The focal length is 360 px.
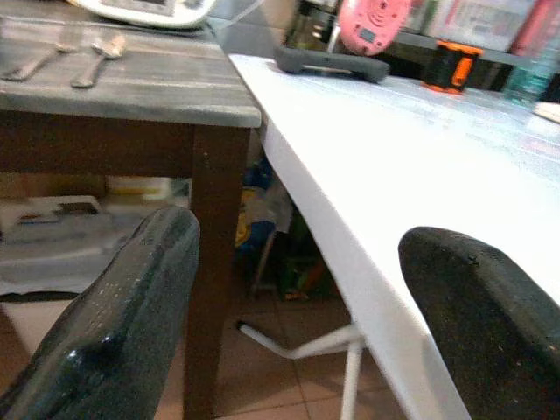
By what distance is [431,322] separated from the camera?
0.089 m

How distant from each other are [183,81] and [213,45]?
27.8 cm

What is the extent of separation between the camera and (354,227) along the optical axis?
0.711 feet

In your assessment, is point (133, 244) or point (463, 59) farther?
point (463, 59)

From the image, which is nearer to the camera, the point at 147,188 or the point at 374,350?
the point at 374,350

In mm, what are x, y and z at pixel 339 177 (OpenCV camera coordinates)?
(43, -25, 275)

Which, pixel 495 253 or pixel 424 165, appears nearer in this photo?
pixel 495 253

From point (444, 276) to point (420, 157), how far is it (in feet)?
0.939

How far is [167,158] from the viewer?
0.389 m

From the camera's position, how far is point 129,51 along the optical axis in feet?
1.634

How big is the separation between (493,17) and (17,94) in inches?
33.96

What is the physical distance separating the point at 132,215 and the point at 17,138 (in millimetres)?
591

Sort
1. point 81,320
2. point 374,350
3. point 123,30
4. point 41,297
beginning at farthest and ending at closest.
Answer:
point 41,297
point 123,30
point 374,350
point 81,320

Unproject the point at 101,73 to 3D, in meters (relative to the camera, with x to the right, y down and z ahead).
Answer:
(-0.202, -0.150, 0.390)

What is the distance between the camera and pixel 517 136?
49.6cm

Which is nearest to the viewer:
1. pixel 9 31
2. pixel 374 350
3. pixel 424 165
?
pixel 374 350

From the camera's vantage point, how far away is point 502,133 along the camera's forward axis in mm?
499

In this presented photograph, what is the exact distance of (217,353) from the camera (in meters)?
0.658

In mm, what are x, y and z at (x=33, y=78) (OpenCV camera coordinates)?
(-240, -125, 338)

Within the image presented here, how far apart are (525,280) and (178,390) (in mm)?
920

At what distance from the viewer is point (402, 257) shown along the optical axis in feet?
0.344

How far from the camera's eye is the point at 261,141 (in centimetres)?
38.7

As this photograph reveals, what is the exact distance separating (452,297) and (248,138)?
334 millimetres
